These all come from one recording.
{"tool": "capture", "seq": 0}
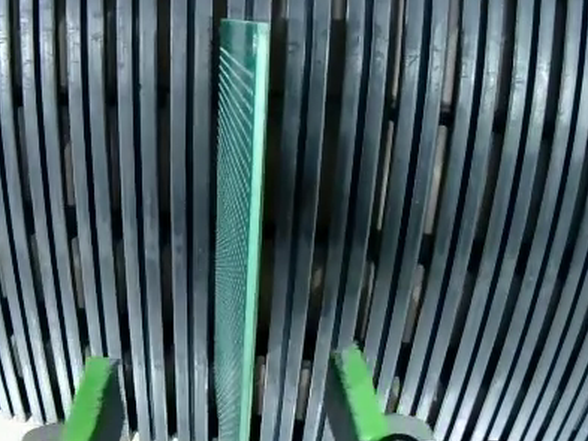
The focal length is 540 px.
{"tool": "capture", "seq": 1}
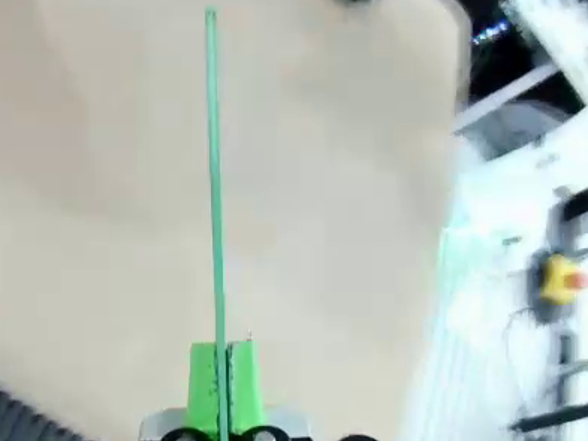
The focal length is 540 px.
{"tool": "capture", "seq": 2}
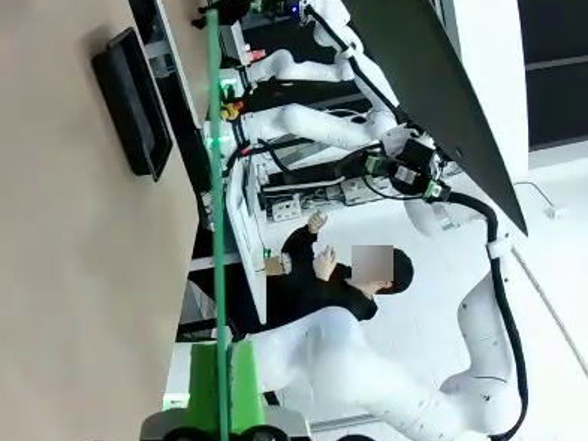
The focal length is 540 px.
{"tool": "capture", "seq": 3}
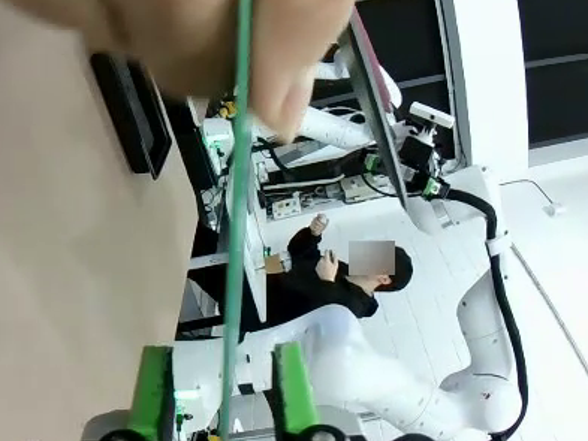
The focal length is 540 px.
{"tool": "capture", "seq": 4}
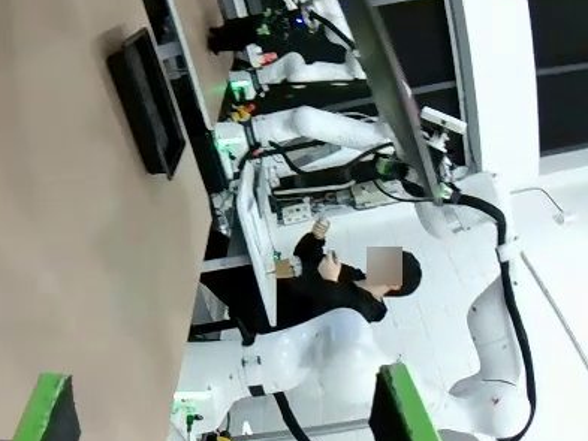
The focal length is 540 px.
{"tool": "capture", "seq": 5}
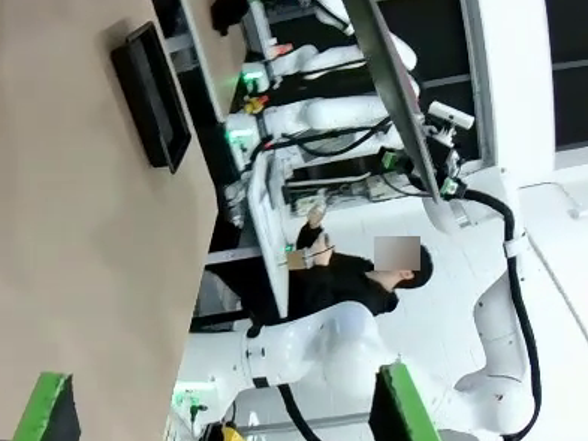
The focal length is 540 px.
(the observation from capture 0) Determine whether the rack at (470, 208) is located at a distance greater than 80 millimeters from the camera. Yes
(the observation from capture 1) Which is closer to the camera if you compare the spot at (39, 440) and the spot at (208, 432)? spot at (208, 432)
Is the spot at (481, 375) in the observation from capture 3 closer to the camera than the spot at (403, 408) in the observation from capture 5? No
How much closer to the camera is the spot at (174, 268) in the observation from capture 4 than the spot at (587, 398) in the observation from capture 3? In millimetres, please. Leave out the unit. 2171
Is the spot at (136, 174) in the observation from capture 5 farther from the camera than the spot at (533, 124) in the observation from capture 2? No
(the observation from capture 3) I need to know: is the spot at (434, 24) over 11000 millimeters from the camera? No
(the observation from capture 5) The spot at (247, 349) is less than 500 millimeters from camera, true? No
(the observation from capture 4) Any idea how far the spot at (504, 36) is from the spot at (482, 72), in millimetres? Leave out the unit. 384
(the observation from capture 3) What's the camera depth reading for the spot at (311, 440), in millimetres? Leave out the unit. 106
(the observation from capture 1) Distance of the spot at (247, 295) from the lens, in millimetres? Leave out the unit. 400
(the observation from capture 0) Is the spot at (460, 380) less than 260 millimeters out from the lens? Yes
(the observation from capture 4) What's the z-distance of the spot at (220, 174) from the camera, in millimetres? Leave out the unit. 1918
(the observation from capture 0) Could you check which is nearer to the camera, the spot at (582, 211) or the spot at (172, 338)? spot at (582, 211)
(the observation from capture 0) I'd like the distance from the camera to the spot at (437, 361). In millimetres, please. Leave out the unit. 172
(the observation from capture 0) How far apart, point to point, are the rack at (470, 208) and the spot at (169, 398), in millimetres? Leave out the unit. 123
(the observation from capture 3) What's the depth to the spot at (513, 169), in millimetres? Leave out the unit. 4996
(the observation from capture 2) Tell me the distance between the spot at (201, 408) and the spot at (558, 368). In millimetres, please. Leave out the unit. 3597
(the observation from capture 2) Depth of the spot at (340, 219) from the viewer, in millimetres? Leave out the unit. 5145
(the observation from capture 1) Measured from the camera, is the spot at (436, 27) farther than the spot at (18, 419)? Yes
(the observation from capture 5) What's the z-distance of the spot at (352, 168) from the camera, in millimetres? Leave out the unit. 5394
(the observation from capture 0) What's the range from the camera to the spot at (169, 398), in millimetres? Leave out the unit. 187
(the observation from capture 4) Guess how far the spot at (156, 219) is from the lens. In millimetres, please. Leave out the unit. 677
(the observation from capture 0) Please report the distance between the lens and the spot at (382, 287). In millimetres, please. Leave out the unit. 164
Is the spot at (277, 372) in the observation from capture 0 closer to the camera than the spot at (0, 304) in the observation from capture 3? Yes
